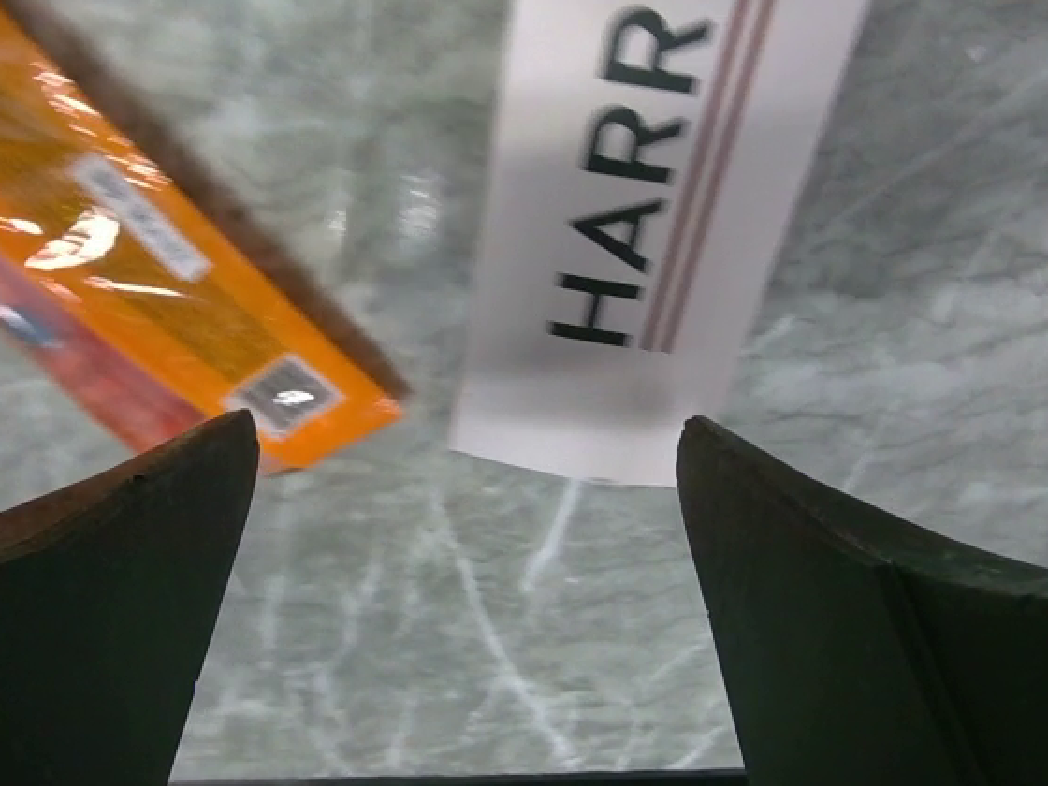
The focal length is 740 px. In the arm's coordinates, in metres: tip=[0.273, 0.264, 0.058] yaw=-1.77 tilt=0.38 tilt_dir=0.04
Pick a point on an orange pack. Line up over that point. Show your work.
Orange pack: at (55, 227)
Going straight down, the gripper lands at: (485, 330)
Gap right in the image ≈ -0.092 m
Gap up in the image ≈ 0.035 m
Image right, in the arm's axes = (cos(yaw), sin(yaw)) = (cos(-1.77), sin(-1.77)) = (-0.198, -0.980)
Image up, in the arm's axes = (-sin(yaw), cos(yaw)) = (0.980, -0.198)
Move = gap right × image right + gap up × image up = -0.092 × (-0.198, -0.980) + 0.035 × (0.980, -0.198) = (0.053, 0.083) m
New position = tip + move = (0.273, 0.264) + (0.053, 0.083) = (0.326, 0.347) m
Length of the move = √(0.053² + 0.083²) = 0.098 m
Already lined up (within 0.02 m)? 0.098 ≥ 0.02, so no
